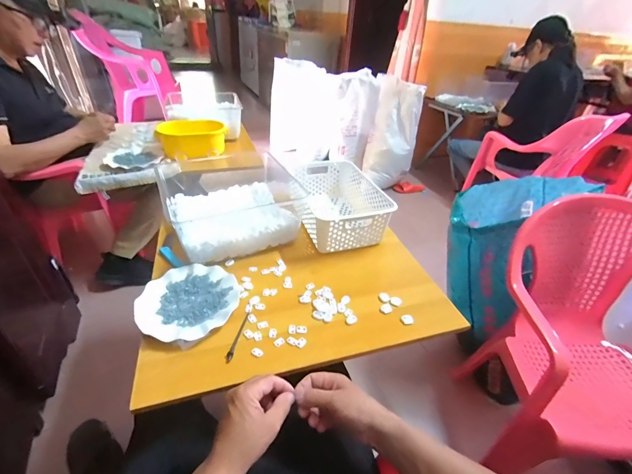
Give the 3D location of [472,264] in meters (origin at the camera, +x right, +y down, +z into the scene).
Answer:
(0.434, 0.076, 0.861)

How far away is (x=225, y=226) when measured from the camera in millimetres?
854

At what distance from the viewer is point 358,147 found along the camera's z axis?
6.946 feet

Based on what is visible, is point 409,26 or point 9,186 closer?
point 9,186

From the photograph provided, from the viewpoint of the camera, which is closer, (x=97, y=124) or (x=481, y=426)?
(x=481, y=426)

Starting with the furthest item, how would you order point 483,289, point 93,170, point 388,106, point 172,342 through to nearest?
point 388,106 → point 93,170 → point 483,289 → point 172,342

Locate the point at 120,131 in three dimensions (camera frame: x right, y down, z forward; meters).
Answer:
(-0.835, -0.452, 1.319)

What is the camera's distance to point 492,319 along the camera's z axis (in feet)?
3.061

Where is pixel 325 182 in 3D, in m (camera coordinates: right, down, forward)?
(0.029, -0.166, 0.948)

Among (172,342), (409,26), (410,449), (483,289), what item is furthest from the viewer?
(409,26)

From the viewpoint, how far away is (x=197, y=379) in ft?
1.623

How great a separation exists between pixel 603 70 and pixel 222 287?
2.574m

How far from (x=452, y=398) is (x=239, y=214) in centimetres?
86.7

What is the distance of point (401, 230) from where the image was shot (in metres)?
2.171

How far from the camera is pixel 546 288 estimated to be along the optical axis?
836 millimetres

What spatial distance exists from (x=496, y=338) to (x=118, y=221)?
1380 millimetres

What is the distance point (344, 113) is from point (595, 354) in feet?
5.937

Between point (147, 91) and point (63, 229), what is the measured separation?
4.530 feet

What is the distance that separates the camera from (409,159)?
1970 mm

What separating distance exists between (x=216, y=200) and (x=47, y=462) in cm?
78.9

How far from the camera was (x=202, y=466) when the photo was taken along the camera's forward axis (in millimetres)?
350

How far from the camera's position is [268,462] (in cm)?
44.0

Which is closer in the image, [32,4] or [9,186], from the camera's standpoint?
[32,4]
